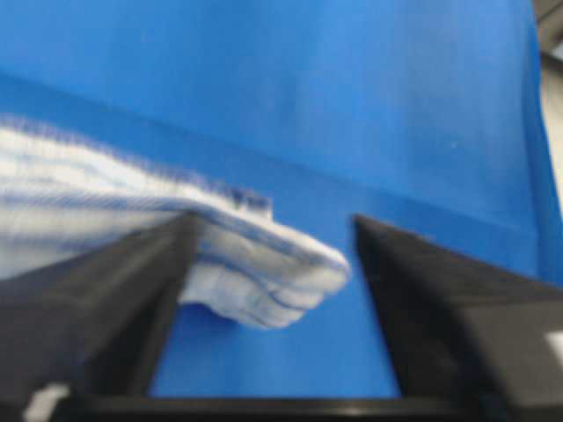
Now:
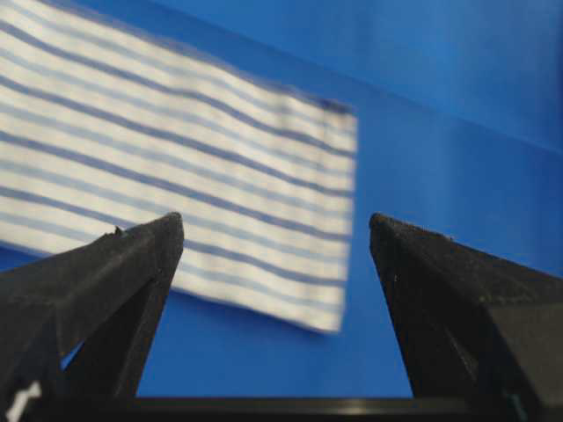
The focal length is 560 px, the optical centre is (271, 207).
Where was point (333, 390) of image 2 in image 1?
out of view
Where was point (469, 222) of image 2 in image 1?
hidden
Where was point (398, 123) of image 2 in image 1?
[329, 210]
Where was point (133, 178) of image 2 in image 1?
out of view
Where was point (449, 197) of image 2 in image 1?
hidden
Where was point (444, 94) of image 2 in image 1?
[386, 170]
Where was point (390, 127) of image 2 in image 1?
[319, 216]
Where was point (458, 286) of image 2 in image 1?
on the gripper
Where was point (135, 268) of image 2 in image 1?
on the gripper
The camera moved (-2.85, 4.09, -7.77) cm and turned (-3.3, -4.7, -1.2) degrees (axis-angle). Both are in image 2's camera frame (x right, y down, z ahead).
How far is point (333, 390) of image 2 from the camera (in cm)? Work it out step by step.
Match in image 1: out of view, so can't triangulate
Depth by eye ≈ 29.9 cm
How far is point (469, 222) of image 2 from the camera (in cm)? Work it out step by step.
Match in image 1: hidden, so can't triangulate
Depth by eye ≈ 36.3 cm
